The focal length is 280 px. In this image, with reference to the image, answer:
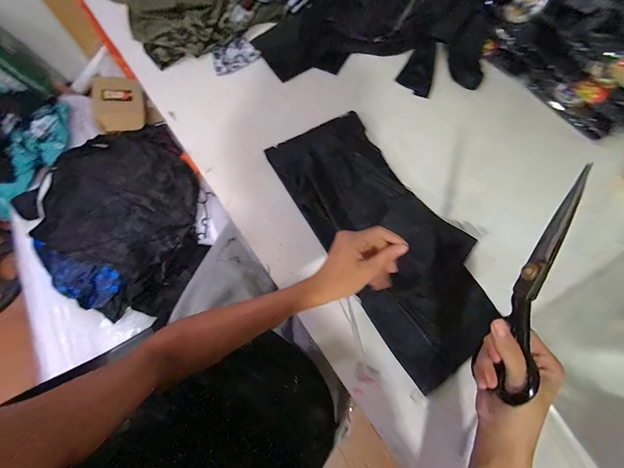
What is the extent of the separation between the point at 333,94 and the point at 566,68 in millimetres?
494

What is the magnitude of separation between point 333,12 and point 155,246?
1.038m

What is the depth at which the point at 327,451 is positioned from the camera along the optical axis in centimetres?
39.1

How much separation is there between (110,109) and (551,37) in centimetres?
159.4

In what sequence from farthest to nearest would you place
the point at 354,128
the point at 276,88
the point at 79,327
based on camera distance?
the point at 79,327
the point at 276,88
the point at 354,128

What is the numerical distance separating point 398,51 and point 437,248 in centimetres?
51.6

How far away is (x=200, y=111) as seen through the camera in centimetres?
62.0

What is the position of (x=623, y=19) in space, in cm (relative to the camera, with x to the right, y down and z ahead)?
(55.5, -38.3, 49.2)

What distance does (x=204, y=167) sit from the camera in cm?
57.0

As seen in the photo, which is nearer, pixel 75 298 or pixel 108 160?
pixel 75 298

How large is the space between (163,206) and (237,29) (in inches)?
30.96

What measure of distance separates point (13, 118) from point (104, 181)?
570 mm

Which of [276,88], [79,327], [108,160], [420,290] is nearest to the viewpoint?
[420,290]

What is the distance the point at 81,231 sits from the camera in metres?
1.139

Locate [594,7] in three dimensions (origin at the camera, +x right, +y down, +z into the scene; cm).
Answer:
(52.7, -42.3, 51.5)

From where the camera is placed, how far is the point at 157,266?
1143mm

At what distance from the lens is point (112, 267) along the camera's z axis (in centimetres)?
111.5

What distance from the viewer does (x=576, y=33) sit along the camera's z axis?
1.801ft

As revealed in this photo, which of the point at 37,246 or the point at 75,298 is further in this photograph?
the point at 37,246

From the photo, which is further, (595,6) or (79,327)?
(79,327)

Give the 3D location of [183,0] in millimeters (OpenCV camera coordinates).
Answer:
(-310, -566, 668)

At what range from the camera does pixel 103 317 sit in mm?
1059

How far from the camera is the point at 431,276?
0.476m
